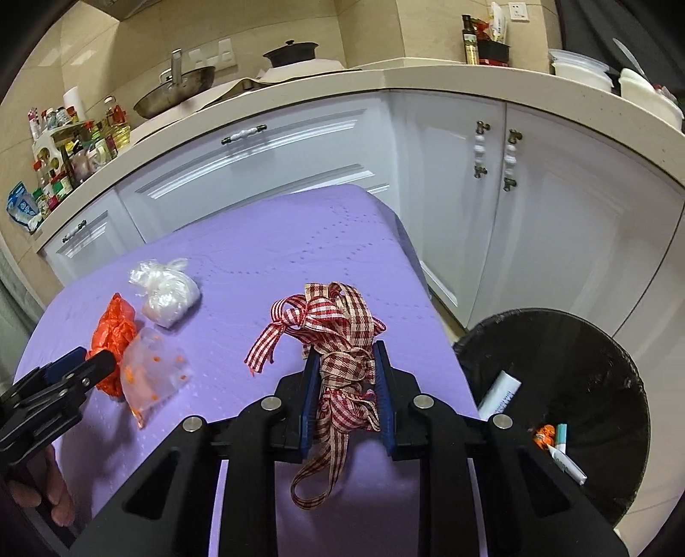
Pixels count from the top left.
Query: what is distance of the purple bench at pixel (266,266) to the camera
Result: Approximately 230 mm.
Query: Depth estimate for the spot at pixel (390,487), please.
Result: Approximately 96 mm.
Query: What distance separates the spot at pixel (180,283) from the camera?
Result: Approximately 191 mm.
Query: Looking at this photo, is the spot at pixel (429,160) farther from the camera than the spot at pixel (399,211)? Reply YES or NO.
Result: NO.
Query: Compute the norm of the vector from the purple bench at pixel (266,266) to the spot at pixel (180,283).
Result: Approximately 80 mm.
Query: The spot at pixel (281,128) and the spot at pixel (429,160): distance?
Result: Approximately 390 mm.
Query: Which is further into the scene, the spot at pixel (352,479) or the spot at pixel (281,128)?
Result: The spot at pixel (281,128).
